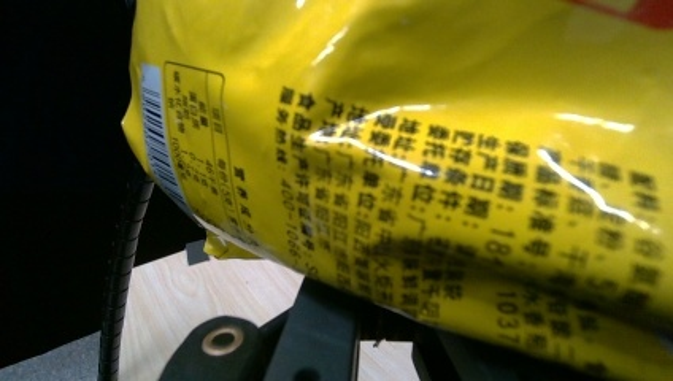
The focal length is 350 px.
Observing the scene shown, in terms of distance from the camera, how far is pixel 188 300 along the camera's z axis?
0.997ft

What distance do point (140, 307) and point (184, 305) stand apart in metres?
0.040

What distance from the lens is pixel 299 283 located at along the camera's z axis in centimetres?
31.7

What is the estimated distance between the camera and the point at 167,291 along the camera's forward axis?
317 mm

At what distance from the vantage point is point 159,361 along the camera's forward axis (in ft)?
0.798

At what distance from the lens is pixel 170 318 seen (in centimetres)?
28.4

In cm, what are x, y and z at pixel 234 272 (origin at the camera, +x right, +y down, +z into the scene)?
(-10.0, 8.1, 33.9)

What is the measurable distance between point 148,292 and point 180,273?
3.3 centimetres

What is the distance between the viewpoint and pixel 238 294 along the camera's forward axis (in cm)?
30.7

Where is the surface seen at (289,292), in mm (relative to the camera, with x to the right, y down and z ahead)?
(-41, 90, 304)

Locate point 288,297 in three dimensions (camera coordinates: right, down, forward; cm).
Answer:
(-4.1, 9.3, 29.8)

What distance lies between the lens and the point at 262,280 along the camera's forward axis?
32.3 cm

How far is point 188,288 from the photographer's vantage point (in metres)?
0.320

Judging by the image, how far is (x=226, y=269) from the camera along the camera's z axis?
344 mm
